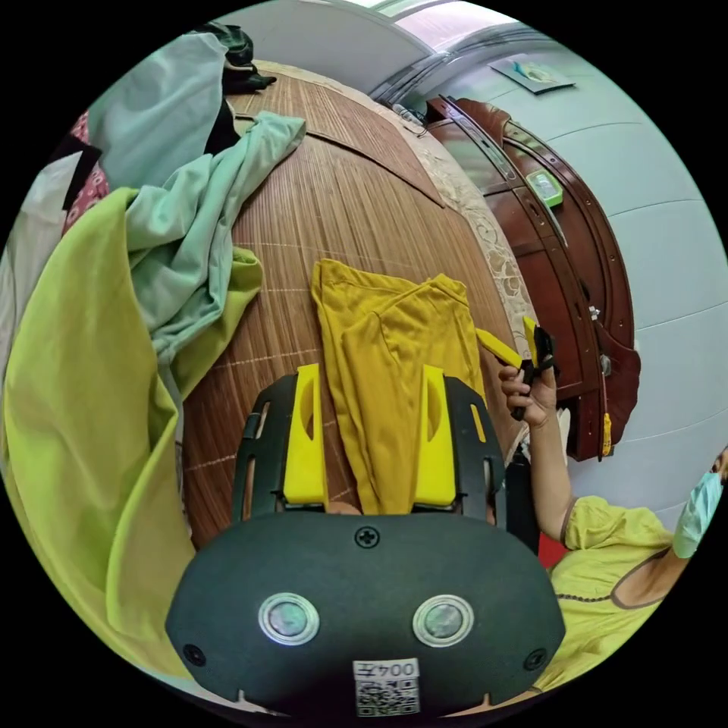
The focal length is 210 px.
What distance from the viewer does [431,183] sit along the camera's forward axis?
583 millimetres

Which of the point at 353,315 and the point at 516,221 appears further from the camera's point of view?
the point at 516,221

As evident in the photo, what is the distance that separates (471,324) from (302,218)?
1.187ft

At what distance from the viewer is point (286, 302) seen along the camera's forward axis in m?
0.208

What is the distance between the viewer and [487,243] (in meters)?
0.736

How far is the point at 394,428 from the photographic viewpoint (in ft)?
0.764

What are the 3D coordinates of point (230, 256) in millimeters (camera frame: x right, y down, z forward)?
(-122, -102, 150)

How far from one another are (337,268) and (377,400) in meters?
0.157

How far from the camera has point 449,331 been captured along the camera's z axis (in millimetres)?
361

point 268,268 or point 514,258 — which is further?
point 514,258

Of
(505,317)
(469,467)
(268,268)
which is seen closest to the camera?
(469,467)

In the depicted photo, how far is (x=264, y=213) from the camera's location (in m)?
0.203

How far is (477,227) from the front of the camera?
2.410ft

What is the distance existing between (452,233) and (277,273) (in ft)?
1.972

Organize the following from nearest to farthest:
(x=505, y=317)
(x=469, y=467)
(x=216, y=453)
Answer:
(x=469, y=467), (x=216, y=453), (x=505, y=317)

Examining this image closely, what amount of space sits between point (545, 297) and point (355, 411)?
3.399 ft

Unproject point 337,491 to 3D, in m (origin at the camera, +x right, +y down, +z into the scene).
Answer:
(-0.033, 0.125, 0.201)

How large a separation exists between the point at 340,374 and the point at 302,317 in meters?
0.074

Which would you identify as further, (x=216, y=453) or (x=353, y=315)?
(x=353, y=315)

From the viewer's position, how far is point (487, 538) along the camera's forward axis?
43 mm

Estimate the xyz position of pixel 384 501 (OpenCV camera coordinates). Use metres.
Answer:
(0.017, 0.140, 0.205)

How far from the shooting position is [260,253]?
0.644 ft

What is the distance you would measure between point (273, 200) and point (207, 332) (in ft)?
0.691
